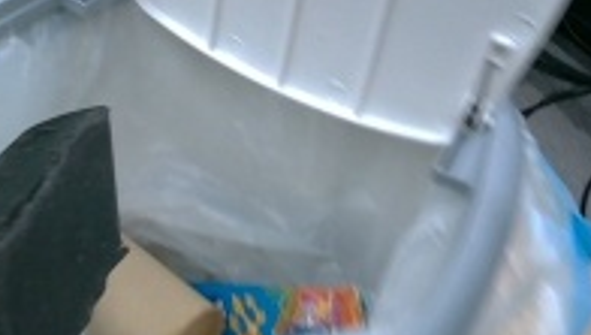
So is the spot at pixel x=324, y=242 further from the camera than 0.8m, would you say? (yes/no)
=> no
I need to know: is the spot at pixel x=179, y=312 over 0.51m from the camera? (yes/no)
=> no
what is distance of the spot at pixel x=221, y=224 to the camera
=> Close to 0.324m.
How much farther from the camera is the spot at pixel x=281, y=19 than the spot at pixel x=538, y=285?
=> Around 0.033m, I think.
